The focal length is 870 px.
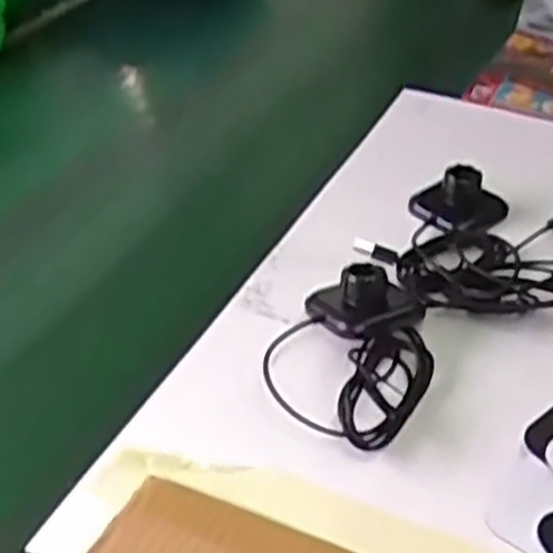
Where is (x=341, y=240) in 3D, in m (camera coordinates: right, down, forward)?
(0.042, -0.023, 0.563)

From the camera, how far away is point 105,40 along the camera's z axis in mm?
1114

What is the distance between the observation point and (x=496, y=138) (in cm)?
77.3

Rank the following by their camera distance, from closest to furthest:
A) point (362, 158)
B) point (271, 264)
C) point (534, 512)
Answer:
point (534, 512) → point (271, 264) → point (362, 158)

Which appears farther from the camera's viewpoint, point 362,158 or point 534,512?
point 362,158

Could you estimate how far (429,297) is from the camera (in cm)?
52.7

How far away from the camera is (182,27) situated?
3.542 feet

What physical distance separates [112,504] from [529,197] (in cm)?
50.3

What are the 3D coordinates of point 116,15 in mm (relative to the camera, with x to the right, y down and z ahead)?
(-186, -306, 1084)

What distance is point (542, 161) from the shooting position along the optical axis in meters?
0.759

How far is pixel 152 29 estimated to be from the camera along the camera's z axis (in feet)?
3.589

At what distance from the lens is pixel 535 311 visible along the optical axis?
51.5 centimetres

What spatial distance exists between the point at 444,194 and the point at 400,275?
98mm

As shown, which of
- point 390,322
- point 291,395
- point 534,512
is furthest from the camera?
point 390,322

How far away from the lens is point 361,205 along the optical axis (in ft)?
3.009

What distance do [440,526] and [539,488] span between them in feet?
0.181

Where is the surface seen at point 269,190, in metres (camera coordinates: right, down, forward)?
(-0.009, -0.114, 1.180)

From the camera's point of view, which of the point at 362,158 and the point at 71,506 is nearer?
the point at 71,506

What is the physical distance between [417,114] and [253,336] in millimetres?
349

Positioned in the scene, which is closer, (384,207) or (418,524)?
(418,524)

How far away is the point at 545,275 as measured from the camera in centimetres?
51.8

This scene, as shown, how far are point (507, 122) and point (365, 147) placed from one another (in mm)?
152

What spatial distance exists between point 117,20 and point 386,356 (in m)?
0.732
